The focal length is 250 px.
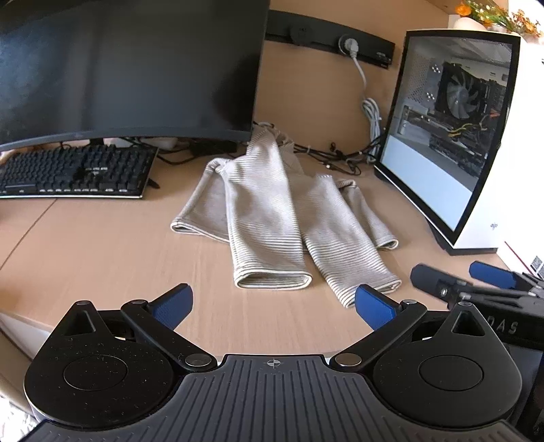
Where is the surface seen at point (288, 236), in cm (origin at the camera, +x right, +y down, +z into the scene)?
(2.0, 1.9, 34.6)

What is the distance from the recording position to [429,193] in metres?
0.463

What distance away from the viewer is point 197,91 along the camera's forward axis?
39.2cm

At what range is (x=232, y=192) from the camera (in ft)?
1.349

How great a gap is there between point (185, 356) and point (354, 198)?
1.486ft

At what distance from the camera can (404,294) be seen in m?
0.306

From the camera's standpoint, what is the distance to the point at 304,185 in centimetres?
47.1

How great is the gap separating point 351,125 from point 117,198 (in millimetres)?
616

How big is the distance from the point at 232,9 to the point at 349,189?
0.414 m

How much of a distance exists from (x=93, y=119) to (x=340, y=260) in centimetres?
51.2

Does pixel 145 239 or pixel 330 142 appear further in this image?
pixel 330 142

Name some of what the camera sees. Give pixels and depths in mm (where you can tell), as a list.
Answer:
- wooden desk [101, 258]: 276 mm
- white glass-sided computer case [476, 135]
- black keyboard [74, 169]: 372 mm
- dark curved monitor [129, 68]: 346 mm
- beige striped garment [261, 203]: 407 mm

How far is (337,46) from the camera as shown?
1.713 ft

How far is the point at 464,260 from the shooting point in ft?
1.276

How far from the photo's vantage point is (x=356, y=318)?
0.266 m

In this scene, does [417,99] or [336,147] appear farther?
[336,147]

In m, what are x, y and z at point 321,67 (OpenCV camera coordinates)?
(0.122, -0.403, 0.565)
